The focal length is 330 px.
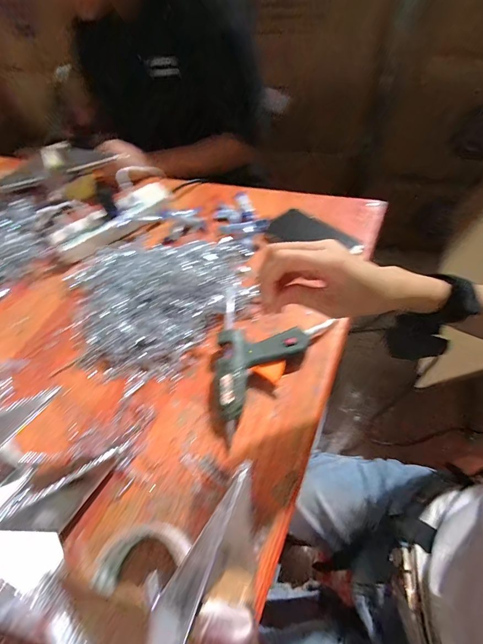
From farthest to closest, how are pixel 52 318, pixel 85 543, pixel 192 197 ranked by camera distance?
pixel 192 197
pixel 52 318
pixel 85 543

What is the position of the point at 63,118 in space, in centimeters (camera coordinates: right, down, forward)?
(-46.8, -53.4, 87.7)

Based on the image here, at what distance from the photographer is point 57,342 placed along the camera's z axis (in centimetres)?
50.4

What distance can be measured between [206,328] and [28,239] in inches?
16.63

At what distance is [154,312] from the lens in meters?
0.448

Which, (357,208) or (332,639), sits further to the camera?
(357,208)

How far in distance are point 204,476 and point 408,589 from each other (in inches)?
9.29

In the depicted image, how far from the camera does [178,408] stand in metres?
0.405

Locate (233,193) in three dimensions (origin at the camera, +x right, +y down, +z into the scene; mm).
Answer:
(-16, -256, 664)

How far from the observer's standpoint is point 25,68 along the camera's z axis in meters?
0.786

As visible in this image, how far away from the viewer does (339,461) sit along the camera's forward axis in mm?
497

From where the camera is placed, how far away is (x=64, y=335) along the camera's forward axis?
0.509 metres

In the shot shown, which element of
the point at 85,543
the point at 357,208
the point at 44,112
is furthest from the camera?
the point at 44,112

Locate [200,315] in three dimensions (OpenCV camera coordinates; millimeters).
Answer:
(-56, -9, 452)

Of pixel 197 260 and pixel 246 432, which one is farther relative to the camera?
pixel 197 260

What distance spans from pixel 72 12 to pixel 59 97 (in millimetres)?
207

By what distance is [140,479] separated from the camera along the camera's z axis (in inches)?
13.99

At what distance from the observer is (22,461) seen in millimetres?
380

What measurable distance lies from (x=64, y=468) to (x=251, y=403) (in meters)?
0.219

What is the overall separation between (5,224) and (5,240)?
1.73 inches

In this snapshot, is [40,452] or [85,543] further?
[40,452]

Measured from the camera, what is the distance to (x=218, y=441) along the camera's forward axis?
0.368 metres

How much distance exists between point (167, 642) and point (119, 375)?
0.298m
